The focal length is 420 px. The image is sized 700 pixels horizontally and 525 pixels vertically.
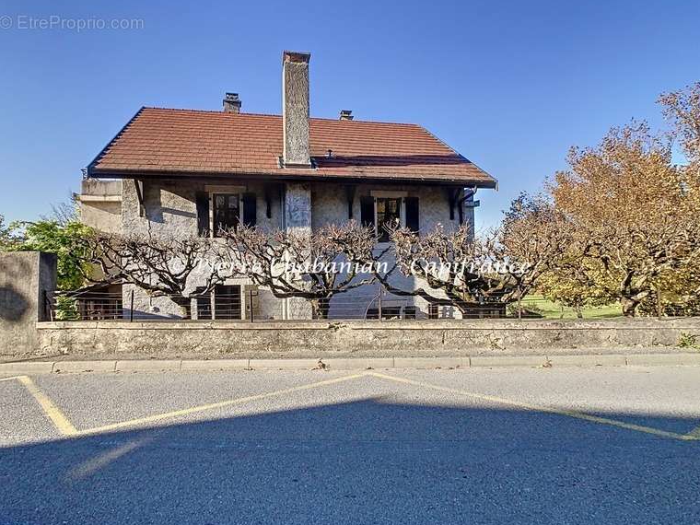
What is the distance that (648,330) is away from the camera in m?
8.50

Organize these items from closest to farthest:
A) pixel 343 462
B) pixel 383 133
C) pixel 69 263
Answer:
pixel 343 462
pixel 69 263
pixel 383 133

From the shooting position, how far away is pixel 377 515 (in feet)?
8.92

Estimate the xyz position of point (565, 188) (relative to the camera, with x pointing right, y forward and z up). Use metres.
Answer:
(12.60, 24.46, 4.35)

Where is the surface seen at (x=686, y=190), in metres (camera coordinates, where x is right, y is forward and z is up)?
(11.14, 13.79, 2.39)

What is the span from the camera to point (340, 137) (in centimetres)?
1653

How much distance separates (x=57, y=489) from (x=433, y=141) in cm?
1700

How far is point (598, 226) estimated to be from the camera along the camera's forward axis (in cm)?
1054

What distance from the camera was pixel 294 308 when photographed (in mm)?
12954

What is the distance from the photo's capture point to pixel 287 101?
13802 millimetres

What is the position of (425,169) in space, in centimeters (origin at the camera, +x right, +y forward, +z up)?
(266, 1465, 328)

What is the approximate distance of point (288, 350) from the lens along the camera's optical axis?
841 cm

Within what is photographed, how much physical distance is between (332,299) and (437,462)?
981cm

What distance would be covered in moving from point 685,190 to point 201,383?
16.3m

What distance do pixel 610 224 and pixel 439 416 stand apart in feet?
25.6

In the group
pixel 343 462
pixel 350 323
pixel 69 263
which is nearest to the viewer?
pixel 343 462

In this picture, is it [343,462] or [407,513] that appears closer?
[407,513]

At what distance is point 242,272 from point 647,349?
892 cm

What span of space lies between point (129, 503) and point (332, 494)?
1408mm

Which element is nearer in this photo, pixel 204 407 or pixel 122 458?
pixel 122 458

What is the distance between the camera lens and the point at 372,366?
7.58 m

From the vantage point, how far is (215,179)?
1314 cm

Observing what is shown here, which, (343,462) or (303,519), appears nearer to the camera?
(303,519)
